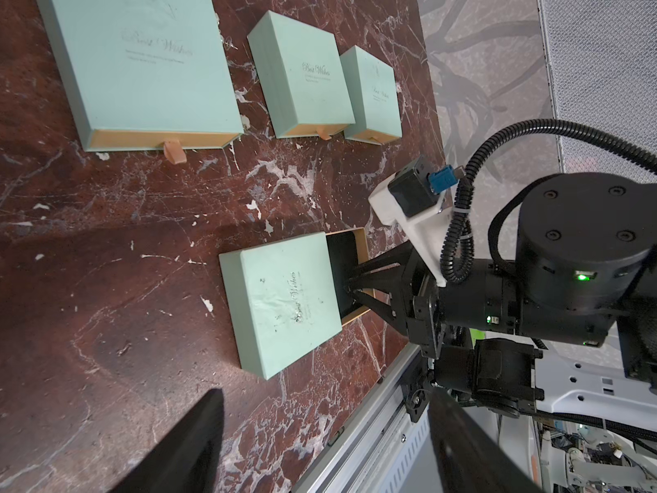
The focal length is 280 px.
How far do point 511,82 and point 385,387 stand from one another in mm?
608

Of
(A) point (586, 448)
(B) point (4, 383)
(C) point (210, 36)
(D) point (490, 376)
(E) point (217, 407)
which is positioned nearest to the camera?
(E) point (217, 407)

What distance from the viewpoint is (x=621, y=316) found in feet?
0.617

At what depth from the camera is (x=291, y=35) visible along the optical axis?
253 mm

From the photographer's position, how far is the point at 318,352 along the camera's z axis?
0.962ft

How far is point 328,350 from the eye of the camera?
0.997ft

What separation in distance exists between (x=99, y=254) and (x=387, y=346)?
1.115ft

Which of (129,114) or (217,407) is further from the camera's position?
(129,114)

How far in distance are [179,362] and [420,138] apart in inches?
20.57

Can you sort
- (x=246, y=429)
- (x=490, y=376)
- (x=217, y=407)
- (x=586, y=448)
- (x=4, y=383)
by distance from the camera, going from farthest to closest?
(x=586, y=448), (x=490, y=376), (x=246, y=429), (x=4, y=383), (x=217, y=407)

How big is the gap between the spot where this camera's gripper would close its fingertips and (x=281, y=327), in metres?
0.125

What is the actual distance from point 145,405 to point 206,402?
13.1 cm

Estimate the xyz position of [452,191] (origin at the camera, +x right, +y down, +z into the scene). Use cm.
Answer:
(9.4, -3.9, 21.1)

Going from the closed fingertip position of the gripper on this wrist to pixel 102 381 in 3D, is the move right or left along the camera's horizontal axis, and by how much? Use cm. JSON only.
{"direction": "left", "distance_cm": 13.3}

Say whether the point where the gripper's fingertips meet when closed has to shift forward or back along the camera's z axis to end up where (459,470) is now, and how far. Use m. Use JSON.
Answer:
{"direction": "back", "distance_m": 0.020}

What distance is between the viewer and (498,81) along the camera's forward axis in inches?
22.93

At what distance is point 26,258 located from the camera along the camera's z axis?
14.4 centimetres

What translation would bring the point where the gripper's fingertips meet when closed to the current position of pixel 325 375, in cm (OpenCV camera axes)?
(-0.2, 8.0, 20.3)

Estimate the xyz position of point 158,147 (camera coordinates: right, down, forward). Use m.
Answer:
(-0.117, -0.064, 0.188)

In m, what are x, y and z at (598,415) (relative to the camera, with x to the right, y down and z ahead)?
(0.312, 0.182, 0.321)

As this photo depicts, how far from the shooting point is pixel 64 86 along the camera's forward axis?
155 millimetres

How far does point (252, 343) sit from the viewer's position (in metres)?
0.203

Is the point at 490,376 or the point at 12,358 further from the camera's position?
the point at 490,376

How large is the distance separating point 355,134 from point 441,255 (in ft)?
0.660

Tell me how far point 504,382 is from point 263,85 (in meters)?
0.443

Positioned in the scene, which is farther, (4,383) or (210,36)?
(210,36)

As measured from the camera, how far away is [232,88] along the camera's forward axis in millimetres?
201
